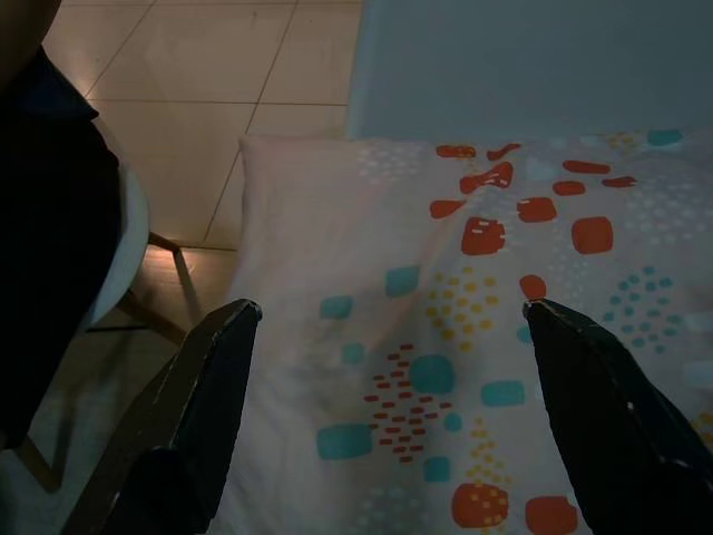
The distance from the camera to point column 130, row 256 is 54.4 cm.
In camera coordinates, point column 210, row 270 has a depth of 105.5 cm.
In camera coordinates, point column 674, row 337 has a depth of 31.2 cm.
